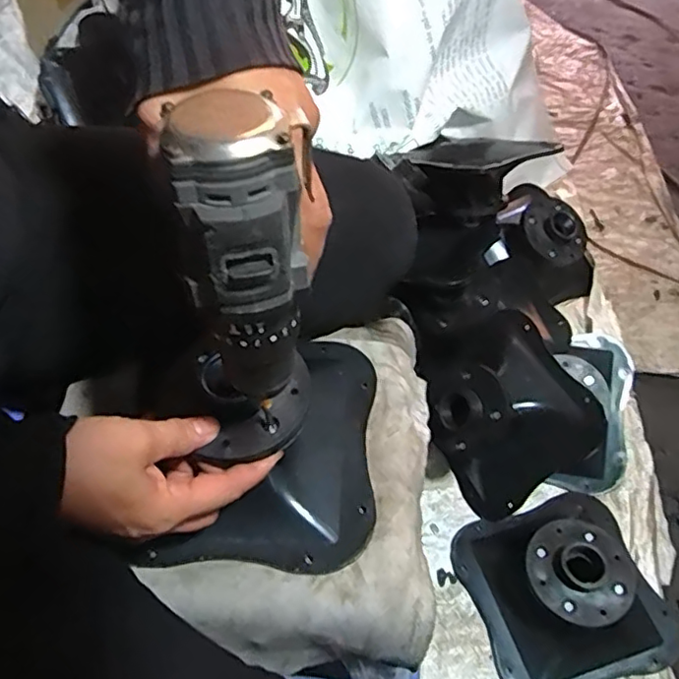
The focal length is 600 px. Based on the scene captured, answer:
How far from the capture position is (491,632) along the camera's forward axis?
0.592m

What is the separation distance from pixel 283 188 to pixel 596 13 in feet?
5.064

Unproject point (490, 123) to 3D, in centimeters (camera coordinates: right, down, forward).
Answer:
(21.5, -30.7, 86.0)

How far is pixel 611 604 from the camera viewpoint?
54.1 centimetres

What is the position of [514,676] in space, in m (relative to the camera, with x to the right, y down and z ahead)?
(0.167, 0.322, 0.567)

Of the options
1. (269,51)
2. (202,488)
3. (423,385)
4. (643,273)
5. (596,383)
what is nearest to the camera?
(269,51)

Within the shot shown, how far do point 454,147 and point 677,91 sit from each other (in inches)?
26.17

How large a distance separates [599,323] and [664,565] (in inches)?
12.65

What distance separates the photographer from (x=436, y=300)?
0.704m

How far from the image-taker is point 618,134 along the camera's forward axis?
43.77 inches

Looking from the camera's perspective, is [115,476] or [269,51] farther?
[115,476]

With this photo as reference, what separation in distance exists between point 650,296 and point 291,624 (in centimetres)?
73.2

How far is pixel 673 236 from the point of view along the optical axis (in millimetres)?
943

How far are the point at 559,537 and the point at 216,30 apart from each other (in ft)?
1.737

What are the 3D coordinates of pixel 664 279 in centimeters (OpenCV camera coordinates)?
(47.9, -8.7, 88.5)

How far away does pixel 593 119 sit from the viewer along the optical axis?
3.754 ft

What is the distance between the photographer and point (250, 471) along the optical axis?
357 mm

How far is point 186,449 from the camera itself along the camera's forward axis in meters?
0.348

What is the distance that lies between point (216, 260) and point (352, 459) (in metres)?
0.235

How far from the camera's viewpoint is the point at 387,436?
44.4 cm

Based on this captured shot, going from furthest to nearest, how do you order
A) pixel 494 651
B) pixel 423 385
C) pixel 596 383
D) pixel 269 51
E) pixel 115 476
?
pixel 596 383
pixel 494 651
pixel 423 385
pixel 115 476
pixel 269 51

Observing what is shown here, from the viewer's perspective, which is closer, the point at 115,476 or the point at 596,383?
the point at 115,476

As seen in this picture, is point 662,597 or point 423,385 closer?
point 423,385
